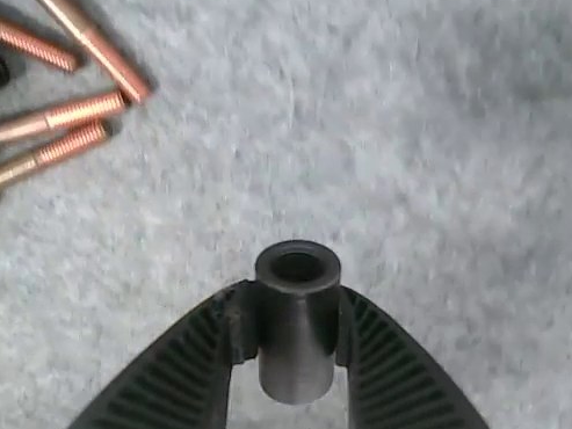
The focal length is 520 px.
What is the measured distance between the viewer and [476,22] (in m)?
0.193

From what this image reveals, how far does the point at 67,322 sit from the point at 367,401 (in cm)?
19.6

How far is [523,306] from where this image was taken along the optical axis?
0.236 m

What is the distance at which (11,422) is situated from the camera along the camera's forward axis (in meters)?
0.274

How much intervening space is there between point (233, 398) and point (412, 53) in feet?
0.596

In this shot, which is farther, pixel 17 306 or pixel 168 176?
pixel 17 306

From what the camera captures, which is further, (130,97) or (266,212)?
(266,212)

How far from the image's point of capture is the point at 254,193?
0.729 feet

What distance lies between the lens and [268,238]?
0.230 m

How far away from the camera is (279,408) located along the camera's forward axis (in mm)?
264

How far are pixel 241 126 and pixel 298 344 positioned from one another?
0.375ft

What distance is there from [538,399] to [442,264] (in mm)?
94

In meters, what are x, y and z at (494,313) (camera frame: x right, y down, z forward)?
(0.097, 0.046, 0.238)

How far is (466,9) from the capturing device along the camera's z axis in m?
0.192

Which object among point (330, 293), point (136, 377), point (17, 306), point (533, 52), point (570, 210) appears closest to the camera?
point (136, 377)

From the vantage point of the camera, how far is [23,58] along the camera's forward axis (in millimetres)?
207

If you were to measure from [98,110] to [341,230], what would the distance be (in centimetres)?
10.8

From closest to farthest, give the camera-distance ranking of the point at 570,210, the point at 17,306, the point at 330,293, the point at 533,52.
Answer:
the point at 330,293, the point at 533,52, the point at 570,210, the point at 17,306

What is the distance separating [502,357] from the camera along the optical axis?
0.247 m

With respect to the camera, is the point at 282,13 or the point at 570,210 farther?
the point at 570,210

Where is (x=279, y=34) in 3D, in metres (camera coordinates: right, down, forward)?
(-0.003, -0.068, 0.199)

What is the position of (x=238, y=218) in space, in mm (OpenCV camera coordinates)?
(-20, 2, 227)
